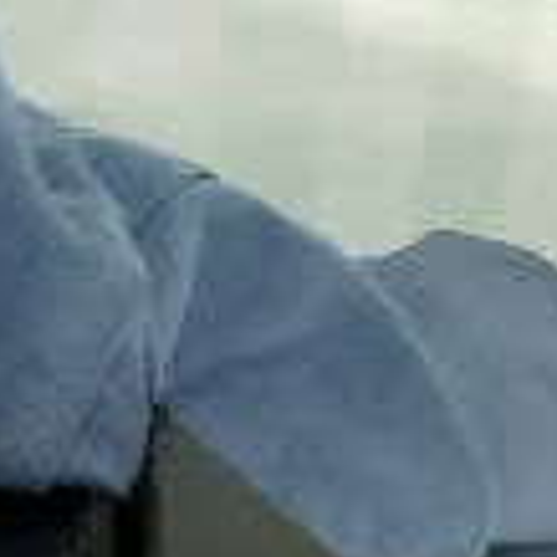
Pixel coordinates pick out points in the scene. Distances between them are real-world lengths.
From the spot at [528, 160] to the spot at [554, 114] it is 1.8 centimetres.
The distance from the camera to the spot at [554, 114] is 40.7 centimetres.
A string stretched from the spot at [503, 206] to the spot at [339, 140] would measure 7.4 centimetres.
